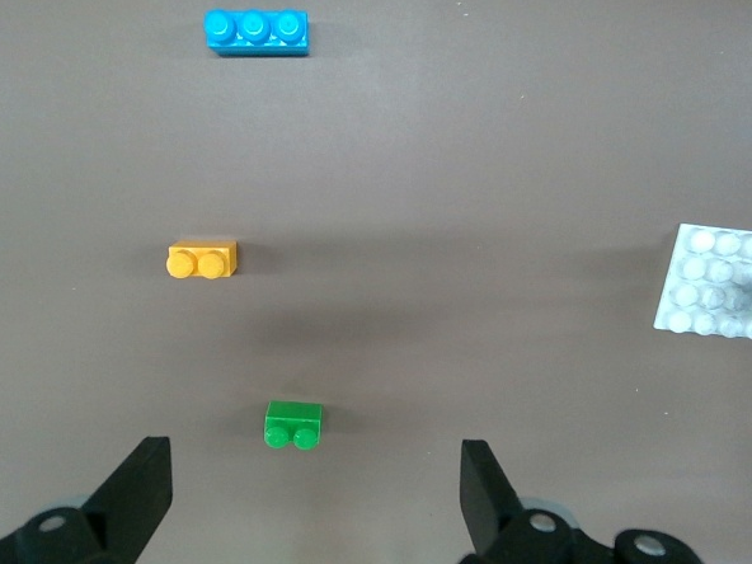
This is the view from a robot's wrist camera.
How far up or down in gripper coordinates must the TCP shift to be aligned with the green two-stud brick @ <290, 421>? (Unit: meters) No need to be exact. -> down by 0.15
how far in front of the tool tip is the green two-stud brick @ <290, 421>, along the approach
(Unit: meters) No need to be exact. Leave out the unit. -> 0.38
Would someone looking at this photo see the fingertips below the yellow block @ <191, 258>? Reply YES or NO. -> YES.
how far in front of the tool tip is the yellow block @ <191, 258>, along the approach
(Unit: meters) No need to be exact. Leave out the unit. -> 0.33
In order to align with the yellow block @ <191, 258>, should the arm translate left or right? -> left
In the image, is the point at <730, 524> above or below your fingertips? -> Below.
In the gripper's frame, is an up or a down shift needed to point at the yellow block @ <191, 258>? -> up
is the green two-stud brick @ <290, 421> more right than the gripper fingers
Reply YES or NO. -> NO.
